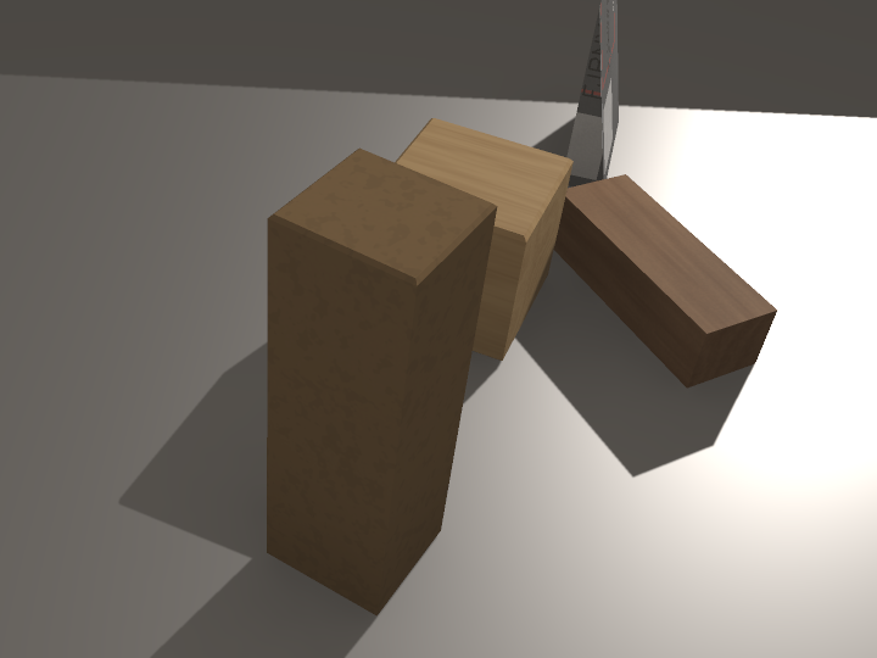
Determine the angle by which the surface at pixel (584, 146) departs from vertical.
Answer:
approximately 0°
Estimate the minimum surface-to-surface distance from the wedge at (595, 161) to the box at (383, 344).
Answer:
approximately 16 centimetres
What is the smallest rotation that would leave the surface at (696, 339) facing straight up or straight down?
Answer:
approximately 90°
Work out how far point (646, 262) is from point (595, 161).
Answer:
approximately 7 centimetres
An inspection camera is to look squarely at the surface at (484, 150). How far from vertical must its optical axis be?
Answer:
approximately 0°
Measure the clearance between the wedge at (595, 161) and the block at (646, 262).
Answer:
approximately 2 centimetres
